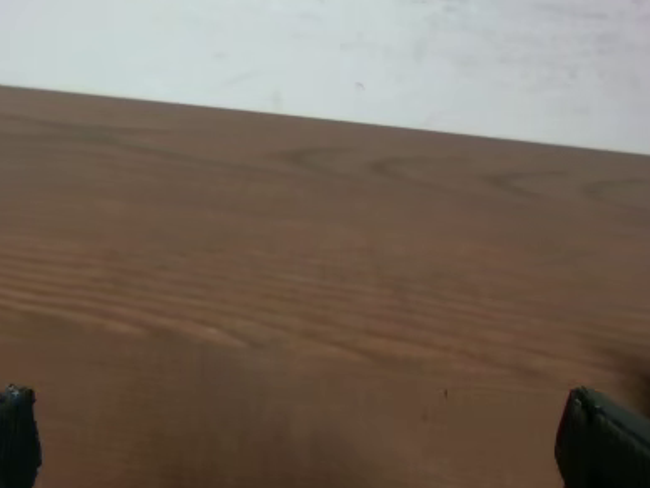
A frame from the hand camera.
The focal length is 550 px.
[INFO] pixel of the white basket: Not in the image.
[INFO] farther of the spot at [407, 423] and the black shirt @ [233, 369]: No black shirt visible.
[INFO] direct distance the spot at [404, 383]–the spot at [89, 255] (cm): 23.1
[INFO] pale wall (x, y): [337, 7]
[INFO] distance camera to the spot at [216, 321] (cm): 34.1
